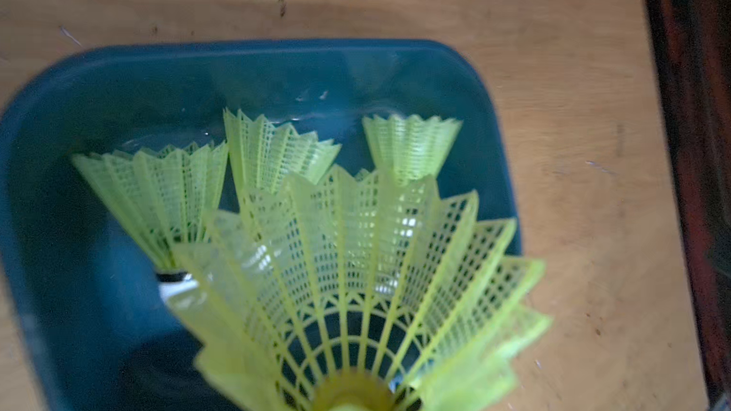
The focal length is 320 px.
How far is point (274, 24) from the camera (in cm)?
21.1
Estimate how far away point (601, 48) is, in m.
0.40
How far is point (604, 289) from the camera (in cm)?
37.3
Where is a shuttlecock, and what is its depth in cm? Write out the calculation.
Location: (158, 190)
Edge pixels: (149, 150), (161, 273)
Apparent size = sqrt((161 - 149)^2 + (273 - 150)^2) = 124 px
Actual size ≈ 5.3 cm
Distance = focal length * actual size / apparent size = 320 * 5.3 / 124 = 13.7 cm
